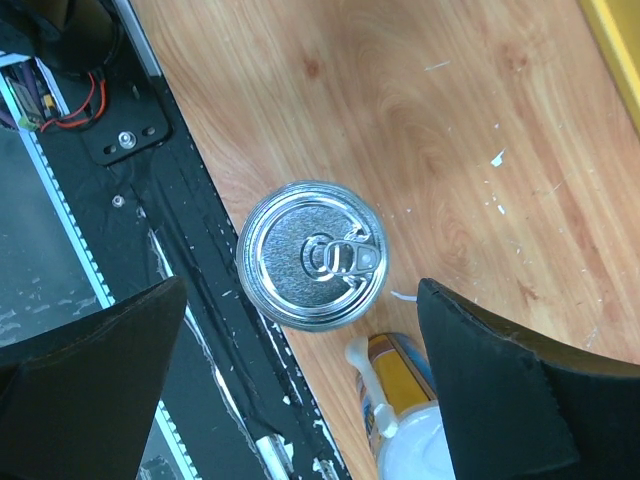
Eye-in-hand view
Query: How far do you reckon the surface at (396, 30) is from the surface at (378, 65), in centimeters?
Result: About 3.3 cm
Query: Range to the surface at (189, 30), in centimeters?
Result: About 32.2 cm
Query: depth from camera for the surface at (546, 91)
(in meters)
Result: About 0.324 m
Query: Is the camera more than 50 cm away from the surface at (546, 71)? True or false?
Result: False
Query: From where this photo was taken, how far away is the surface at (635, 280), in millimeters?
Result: About 329 mm
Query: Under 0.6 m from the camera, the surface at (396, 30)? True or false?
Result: True
